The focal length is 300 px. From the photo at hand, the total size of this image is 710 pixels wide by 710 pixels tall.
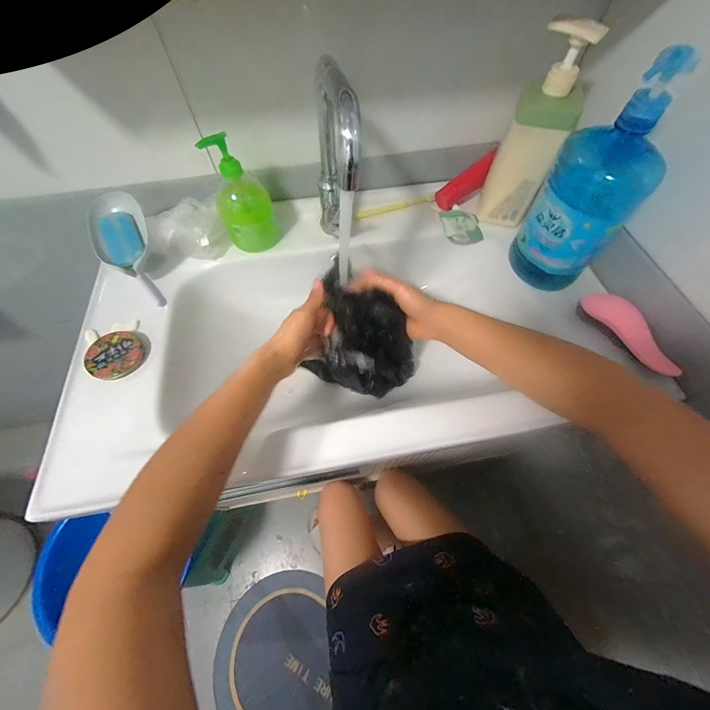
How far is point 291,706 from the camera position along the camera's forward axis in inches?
31.12

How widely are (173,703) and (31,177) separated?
0.69 metres

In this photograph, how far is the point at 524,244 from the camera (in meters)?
0.45

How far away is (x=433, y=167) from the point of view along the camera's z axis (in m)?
0.55

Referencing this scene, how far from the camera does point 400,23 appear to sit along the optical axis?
1.363 ft

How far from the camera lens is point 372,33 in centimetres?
41.8

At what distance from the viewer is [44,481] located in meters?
0.34

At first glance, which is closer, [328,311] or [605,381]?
[605,381]

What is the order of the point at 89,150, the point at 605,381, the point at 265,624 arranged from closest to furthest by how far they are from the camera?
1. the point at 605,381
2. the point at 89,150
3. the point at 265,624

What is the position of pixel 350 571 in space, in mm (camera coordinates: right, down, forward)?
(-8, 392, 543)

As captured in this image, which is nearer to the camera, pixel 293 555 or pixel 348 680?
pixel 348 680

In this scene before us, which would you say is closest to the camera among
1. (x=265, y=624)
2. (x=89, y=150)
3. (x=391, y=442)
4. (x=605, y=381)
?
(x=605, y=381)

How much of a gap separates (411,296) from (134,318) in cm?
41.2

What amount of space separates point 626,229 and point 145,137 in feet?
2.34

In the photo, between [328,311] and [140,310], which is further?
[140,310]

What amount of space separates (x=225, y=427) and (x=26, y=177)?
550 millimetres

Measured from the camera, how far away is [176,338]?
1.508 ft

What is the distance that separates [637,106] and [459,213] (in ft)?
0.84

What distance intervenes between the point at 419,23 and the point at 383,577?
865mm

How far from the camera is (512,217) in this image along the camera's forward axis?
519mm

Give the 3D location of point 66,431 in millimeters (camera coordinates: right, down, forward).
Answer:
(-357, 94, 369)

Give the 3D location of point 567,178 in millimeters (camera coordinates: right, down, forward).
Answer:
(257, -214, 361)

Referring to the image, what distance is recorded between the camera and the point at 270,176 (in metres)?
0.52
